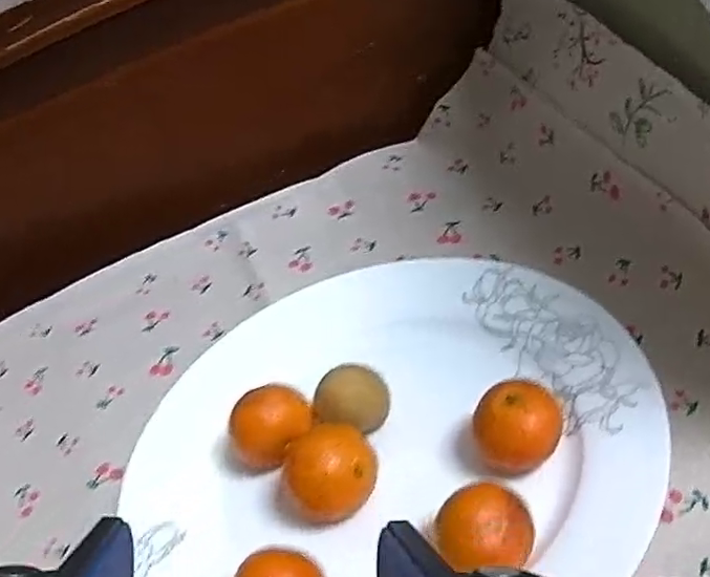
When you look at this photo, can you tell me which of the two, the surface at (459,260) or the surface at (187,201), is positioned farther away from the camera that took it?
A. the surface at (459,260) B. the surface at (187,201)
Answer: B
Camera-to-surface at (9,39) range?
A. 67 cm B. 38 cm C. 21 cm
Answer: B
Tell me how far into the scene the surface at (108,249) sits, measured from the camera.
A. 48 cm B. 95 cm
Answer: A
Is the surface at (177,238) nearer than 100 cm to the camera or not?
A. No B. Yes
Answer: B
